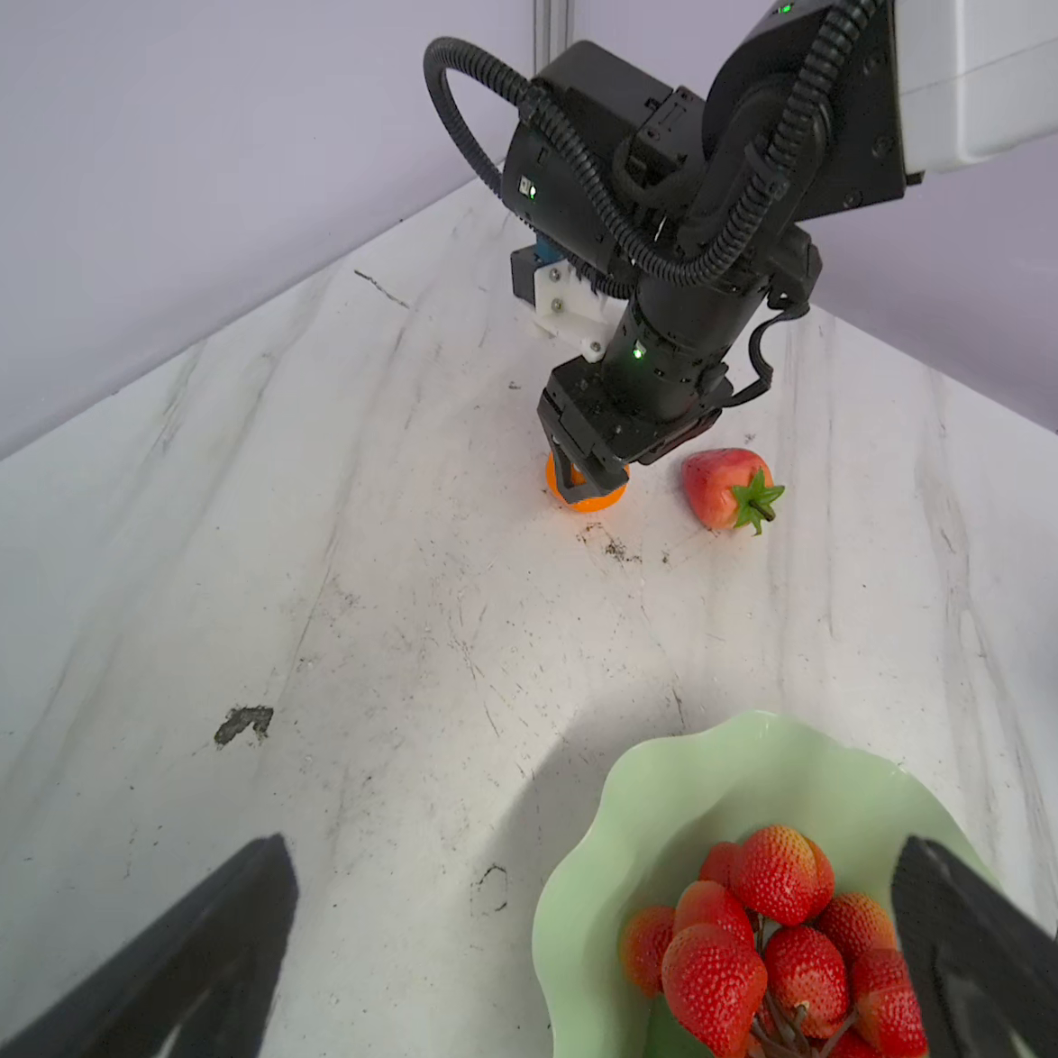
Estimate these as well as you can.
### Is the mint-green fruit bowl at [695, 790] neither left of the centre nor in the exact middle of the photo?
yes

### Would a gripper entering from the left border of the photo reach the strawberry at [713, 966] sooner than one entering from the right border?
no

